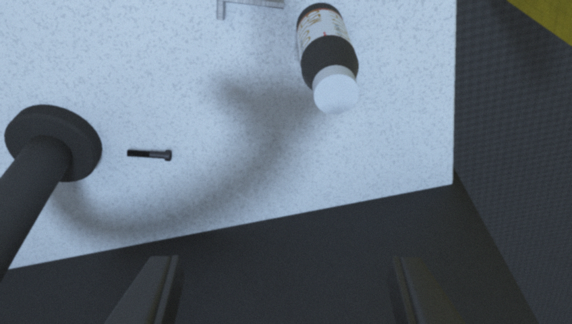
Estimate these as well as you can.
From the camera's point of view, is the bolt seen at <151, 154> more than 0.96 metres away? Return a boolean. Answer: false
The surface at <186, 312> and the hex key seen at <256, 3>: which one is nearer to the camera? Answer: the hex key seen at <256, 3>
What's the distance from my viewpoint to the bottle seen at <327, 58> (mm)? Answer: 272 millimetres
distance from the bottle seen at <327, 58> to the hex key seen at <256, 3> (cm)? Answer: 10.6 centimetres
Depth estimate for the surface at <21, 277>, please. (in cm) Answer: 54.8 centimetres
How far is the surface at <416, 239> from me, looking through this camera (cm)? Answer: 43.8 centimetres
